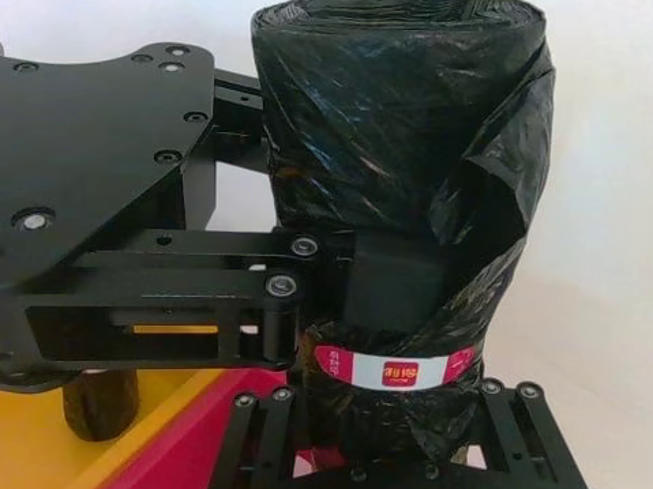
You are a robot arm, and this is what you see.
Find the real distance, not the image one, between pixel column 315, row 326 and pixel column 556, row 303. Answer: 157 mm.
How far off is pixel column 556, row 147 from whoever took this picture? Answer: 200 mm.
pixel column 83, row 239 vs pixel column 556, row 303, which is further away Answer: Pixel column 556, row 303.
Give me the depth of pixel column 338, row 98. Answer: 83 mm.
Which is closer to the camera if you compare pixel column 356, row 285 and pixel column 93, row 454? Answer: Pixel column 356, row 285.
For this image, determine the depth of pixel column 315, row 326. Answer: 115 mm.
